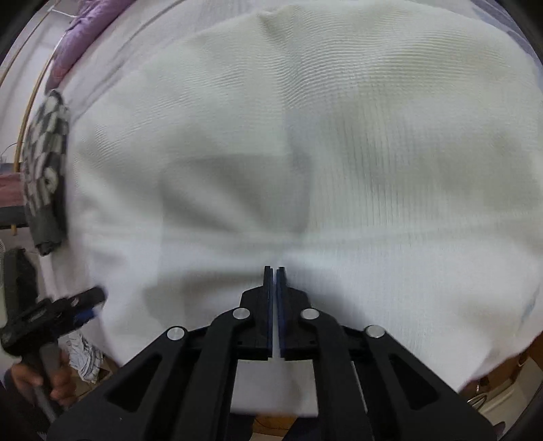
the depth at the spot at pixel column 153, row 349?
5.5 centimetres
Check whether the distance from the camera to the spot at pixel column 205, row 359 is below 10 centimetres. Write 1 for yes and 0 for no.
1
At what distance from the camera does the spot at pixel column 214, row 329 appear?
6.7 centimetres
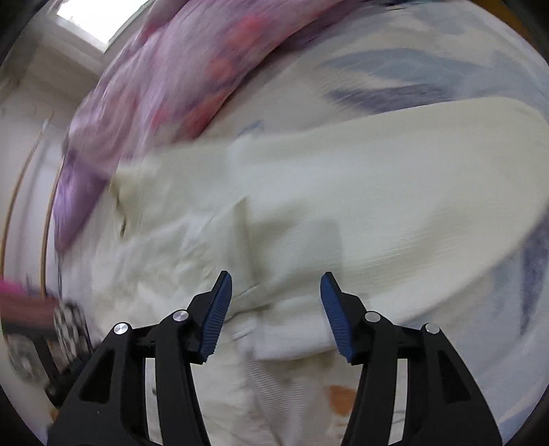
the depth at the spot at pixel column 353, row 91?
23.7 centimetres
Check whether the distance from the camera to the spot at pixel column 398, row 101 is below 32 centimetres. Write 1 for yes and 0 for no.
1
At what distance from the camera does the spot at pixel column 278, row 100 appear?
29.0 centimetres
